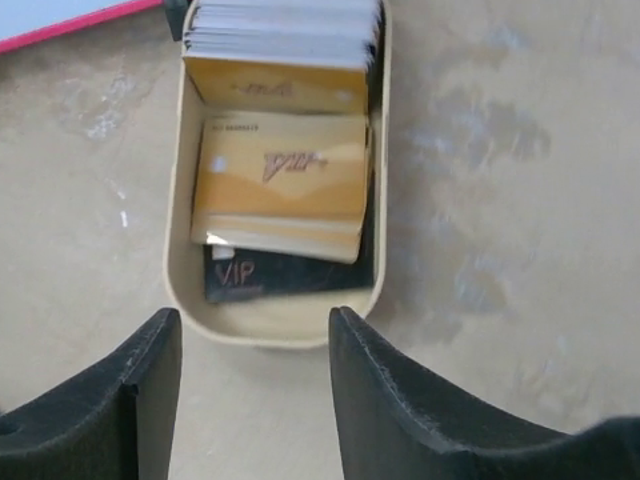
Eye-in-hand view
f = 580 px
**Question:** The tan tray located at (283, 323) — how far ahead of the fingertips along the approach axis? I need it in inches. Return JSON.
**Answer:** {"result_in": 3.1}

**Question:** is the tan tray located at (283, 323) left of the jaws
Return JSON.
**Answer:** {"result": false}

